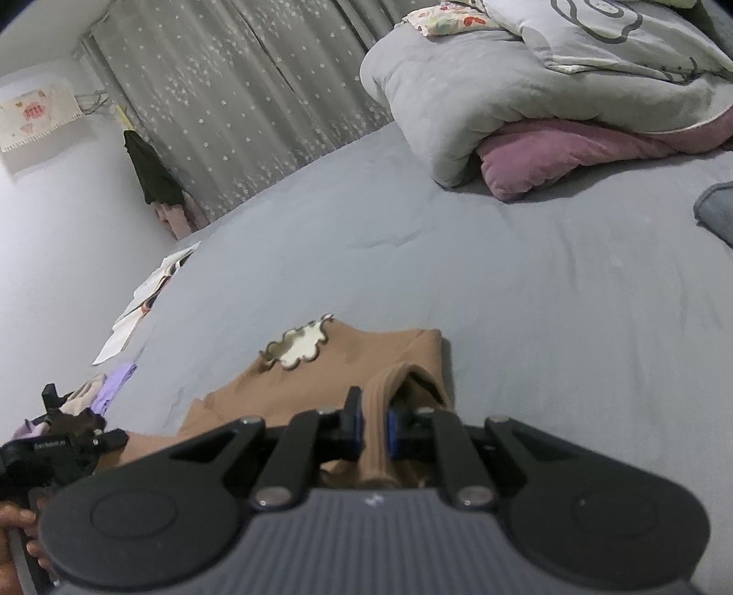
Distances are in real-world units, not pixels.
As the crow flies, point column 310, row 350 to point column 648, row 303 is 319 millimeters.
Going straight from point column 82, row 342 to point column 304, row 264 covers 1846 millimeters.
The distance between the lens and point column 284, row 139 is 2105 millimeters.
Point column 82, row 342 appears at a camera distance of 1450 millimeters.
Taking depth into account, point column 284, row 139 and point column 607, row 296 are 2391 millimeters apart.
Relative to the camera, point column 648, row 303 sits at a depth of 197 millimeters.
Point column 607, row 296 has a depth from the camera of 225 millimeters.
